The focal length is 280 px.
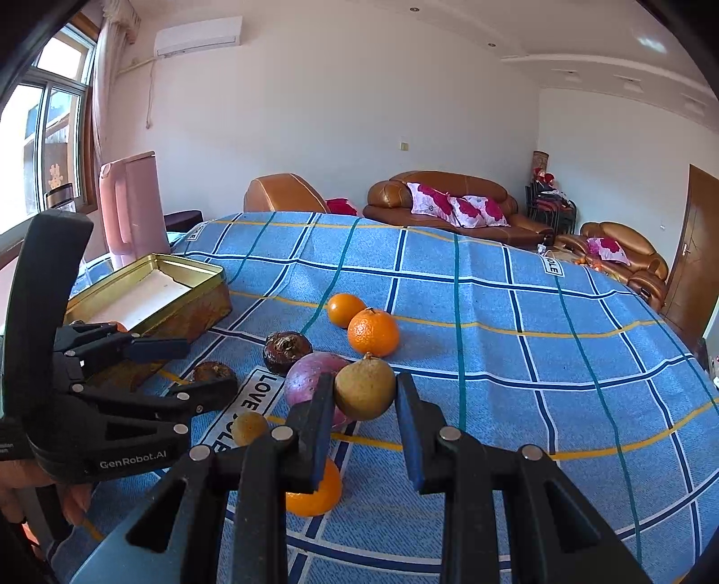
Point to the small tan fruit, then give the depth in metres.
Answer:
(365, 389), 0.105 metres

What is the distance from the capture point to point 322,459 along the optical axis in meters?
0.078

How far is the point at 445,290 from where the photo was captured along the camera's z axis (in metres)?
0.334

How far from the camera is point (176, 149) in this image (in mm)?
1681

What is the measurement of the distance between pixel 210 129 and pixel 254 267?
7.611ft

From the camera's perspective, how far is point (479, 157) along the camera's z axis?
9.534 feet

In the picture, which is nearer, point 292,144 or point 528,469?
point 528,469

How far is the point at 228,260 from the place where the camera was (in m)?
0.399

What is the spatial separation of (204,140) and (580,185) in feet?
15.063

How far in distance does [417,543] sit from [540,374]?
0.193 meters

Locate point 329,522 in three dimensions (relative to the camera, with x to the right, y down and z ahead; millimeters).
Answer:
(-18, 118, 118)

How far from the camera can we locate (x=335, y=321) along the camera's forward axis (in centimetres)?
27.7

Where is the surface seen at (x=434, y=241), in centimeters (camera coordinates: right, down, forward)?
(10.1, -9.5, 37.3)

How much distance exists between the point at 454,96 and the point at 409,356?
3.478 m

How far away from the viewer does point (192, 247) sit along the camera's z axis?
426 millimetres

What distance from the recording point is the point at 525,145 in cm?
309.4

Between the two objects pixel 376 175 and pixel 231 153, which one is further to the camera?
pixel 376 175

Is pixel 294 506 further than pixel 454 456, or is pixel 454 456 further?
pixel 294 506
